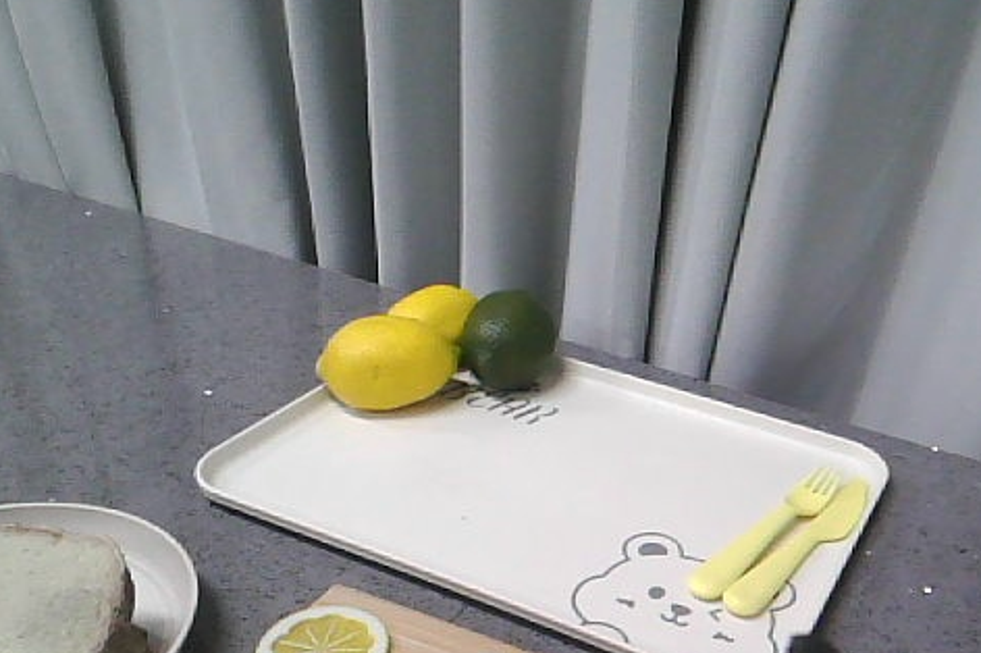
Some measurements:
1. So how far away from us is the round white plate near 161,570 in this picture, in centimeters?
52.2
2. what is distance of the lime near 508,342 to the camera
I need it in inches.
27.6
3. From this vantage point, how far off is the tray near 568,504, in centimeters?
62.5
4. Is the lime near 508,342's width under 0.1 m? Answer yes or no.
Yes.
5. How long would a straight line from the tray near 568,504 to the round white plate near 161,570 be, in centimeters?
22.5
